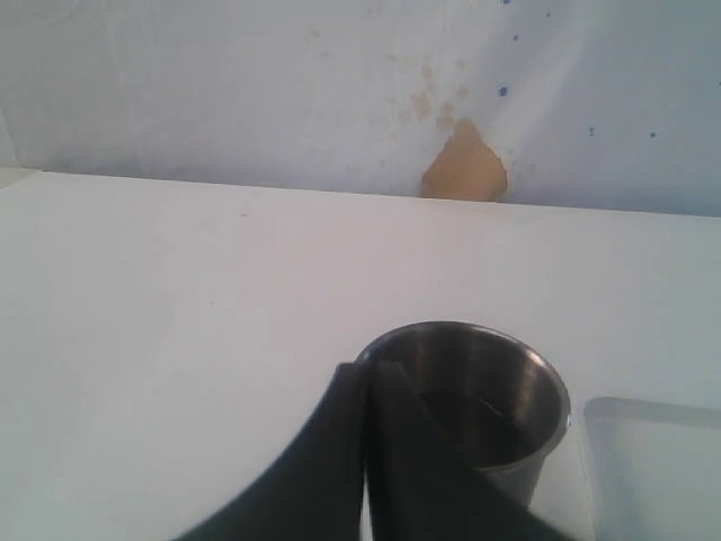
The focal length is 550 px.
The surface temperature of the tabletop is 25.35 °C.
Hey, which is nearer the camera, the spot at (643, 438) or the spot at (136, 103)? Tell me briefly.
Looks like the spot at (643, 438).
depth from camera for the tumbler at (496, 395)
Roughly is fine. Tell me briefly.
The tumbler at (496, 395) sits about 265 mm away.
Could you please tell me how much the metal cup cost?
I'm sorry, but the cup's price can't be told from the photo.
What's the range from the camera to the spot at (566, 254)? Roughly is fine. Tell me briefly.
Roughly 602 mm.
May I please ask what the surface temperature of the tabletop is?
It is 25.35 °C.
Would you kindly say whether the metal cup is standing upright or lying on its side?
It is standing upright.
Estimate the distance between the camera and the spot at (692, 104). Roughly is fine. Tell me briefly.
Somewhere near 669 mm.
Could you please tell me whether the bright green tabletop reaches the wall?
The tabletop is actually white, not green.
